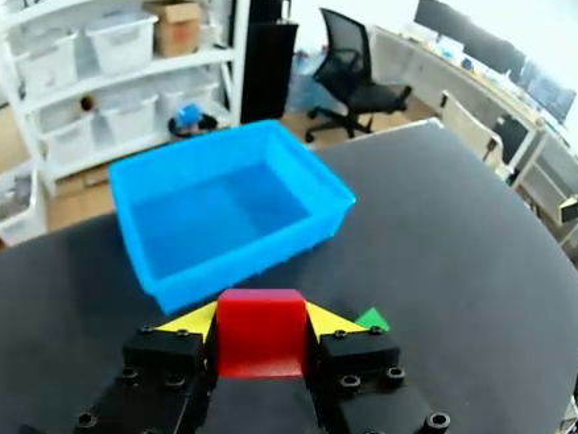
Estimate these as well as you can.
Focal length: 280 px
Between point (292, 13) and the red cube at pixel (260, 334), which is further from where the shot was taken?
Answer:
Point (292, 13).
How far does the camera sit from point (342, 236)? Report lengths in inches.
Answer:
13.9 in.
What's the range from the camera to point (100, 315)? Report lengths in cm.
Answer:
22.3 cm.
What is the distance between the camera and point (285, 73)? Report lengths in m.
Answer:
1.580 m.
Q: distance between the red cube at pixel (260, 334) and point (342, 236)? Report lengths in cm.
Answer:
26.9 cm.
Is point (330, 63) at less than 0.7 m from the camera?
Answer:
No.
